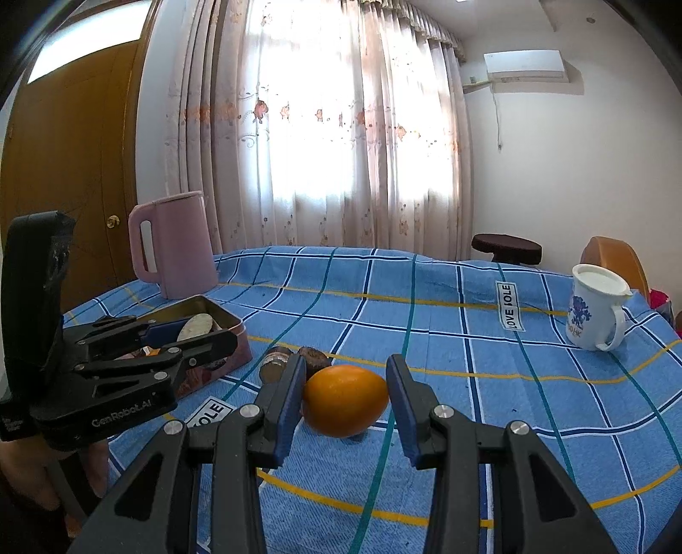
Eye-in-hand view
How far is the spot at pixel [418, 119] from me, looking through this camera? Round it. 159 cm
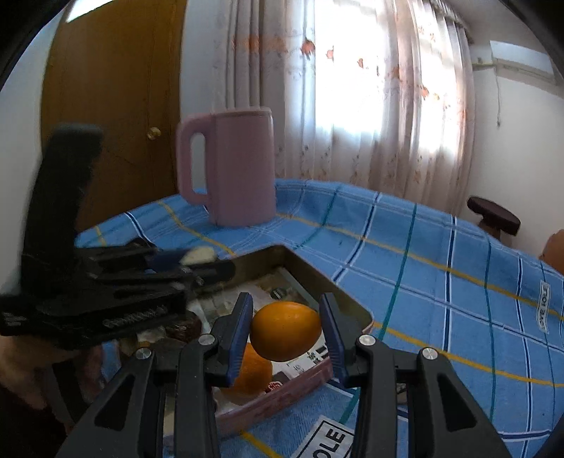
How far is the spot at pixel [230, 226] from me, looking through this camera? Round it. 39 cm
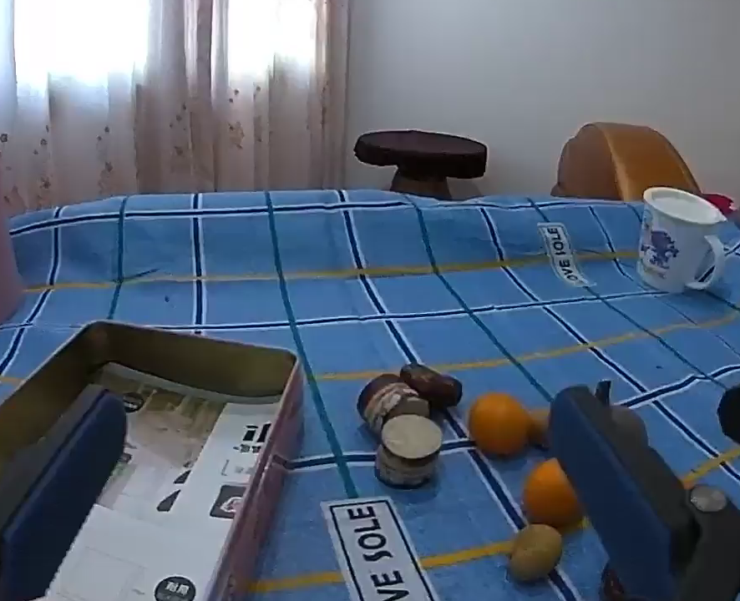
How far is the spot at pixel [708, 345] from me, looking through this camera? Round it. 40 cm
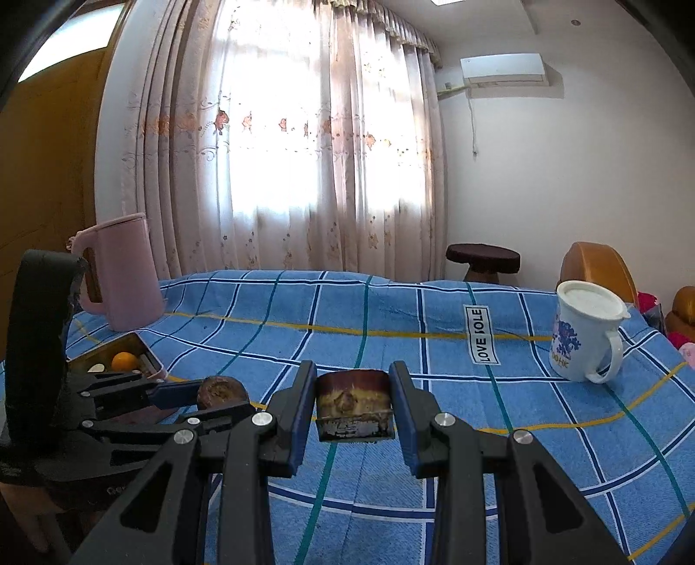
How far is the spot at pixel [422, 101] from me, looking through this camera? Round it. 176 cm
